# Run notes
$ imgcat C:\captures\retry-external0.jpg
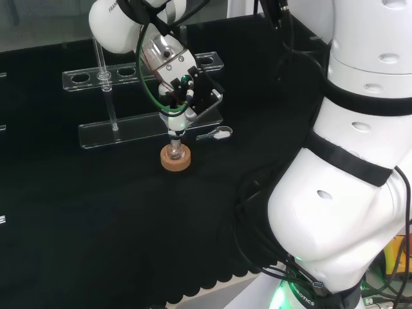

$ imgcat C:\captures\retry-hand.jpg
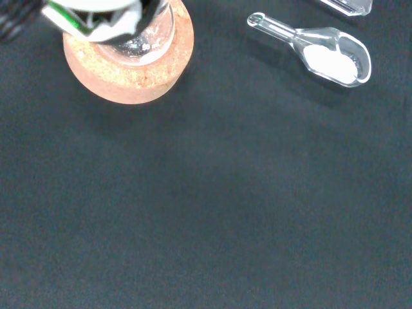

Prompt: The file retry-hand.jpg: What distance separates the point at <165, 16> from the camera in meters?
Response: 0.234

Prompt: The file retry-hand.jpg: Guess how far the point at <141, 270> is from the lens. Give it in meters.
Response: 0.241

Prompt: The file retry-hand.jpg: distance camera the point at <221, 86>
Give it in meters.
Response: 0.285

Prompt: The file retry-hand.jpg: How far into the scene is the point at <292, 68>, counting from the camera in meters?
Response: 0.309

